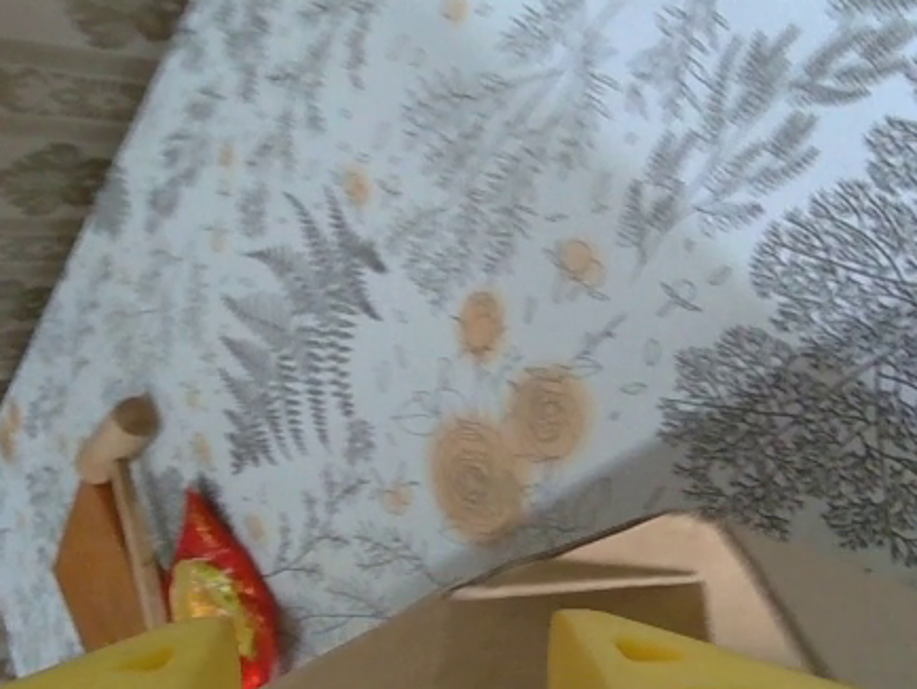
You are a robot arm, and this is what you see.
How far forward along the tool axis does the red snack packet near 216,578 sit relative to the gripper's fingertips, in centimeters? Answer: Measured along the approach axis, the fingertips are short of the red snack packet near 216,578 by 25.7 centimeters.
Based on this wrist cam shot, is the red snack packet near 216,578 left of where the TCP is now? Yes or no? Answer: Yes.
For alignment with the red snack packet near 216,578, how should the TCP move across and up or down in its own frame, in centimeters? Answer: The alignment correction needed for the red snack packet near 216,578 in gripper coordinates is 8.4 centimeters left and 21.3 centimeters down.
